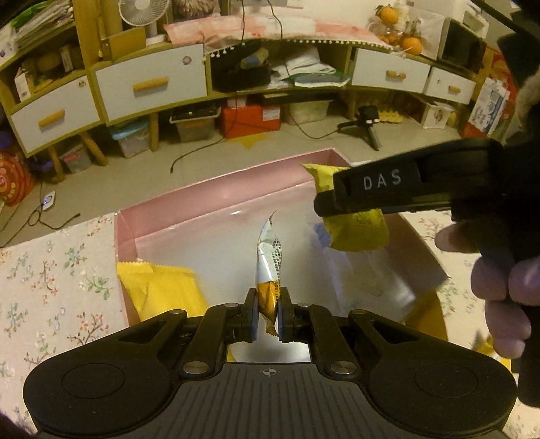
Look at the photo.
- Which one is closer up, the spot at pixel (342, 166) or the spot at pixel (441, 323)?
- The spot at pixel (441, 323).
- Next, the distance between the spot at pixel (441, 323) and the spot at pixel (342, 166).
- Approx. 19.8 cm.
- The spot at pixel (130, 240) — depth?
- Approx. 23.0 cm.
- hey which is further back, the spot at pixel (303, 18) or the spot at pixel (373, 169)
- The spot at pixel (303, 18).
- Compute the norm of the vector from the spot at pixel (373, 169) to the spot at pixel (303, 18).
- Approx. 98.0 cm.
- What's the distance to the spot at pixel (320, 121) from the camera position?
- Approx. 103.3 cm.
